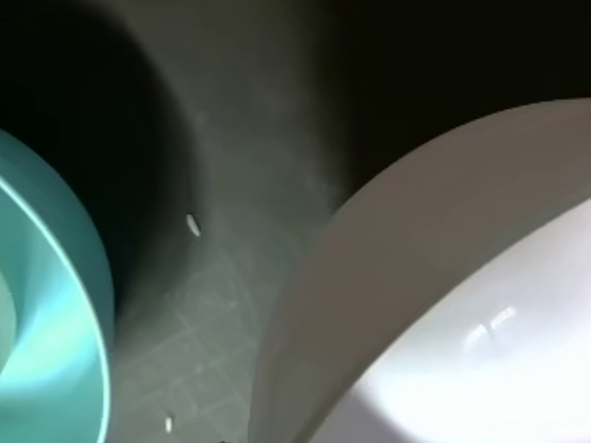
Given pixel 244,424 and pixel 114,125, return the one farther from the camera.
pixel 244,424
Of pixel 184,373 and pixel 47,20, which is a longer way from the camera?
pixel 184,373
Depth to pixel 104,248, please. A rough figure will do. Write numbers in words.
one hundred seventy millimetres
